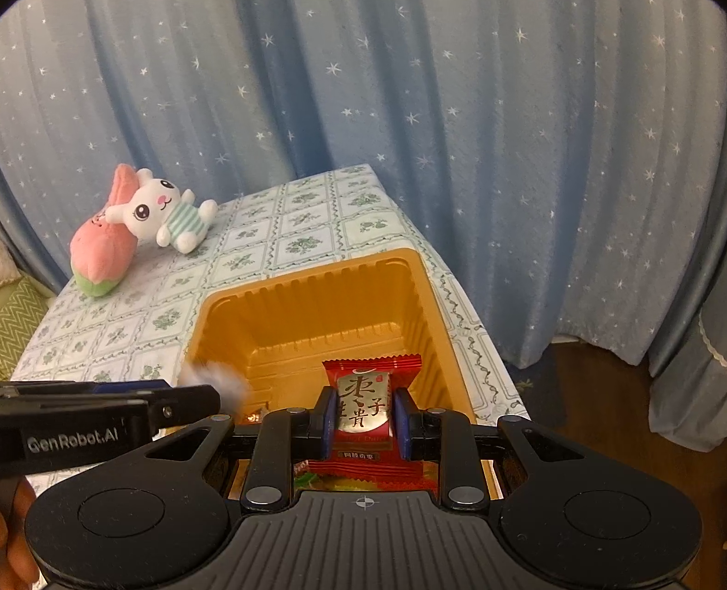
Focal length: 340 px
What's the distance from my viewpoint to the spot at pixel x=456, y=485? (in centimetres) 5.9 centimetres
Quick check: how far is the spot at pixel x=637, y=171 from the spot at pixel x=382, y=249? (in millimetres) 770 millimetres
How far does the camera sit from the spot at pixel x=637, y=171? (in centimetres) 64.8 centimetres
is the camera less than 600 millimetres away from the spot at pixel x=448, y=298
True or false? true
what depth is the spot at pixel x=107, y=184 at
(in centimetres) 78.2 centimetres
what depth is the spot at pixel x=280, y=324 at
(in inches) 13.2 inches
